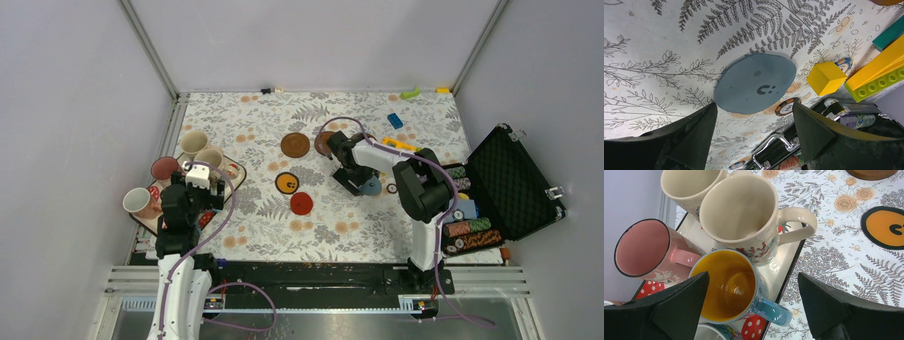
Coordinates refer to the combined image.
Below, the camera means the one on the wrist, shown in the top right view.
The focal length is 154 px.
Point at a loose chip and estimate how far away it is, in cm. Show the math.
Position in the image: (786, 107)
Endpoints: (776, 114), (800, 98)
Span in pixels = sqrt((800 - 776)^2 + (114 - 98)^2) = 29 px
Real span: about 4.0 cm
Distance from the camera = focal length * real span / span in pixels = 154 * 4.0 / 29 = 21.2 cm
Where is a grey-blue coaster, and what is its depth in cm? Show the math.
Position in the image: (756, 83)
Endpoints: (716, 104), (792, 61)
Span in pixels = sqrt((792 - 716)^2 + (104 - 61)^2) = 87 px
Real span: about 8.3 cm
Distance from the camera = focal length * real span / span in pixels = 154 * 8.3 / 87 = 14.7 cm
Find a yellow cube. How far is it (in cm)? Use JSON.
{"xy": [826, 77], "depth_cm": 15.1}
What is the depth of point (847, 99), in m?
0.286
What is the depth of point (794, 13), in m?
0.106
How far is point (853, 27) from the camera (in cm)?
14.0
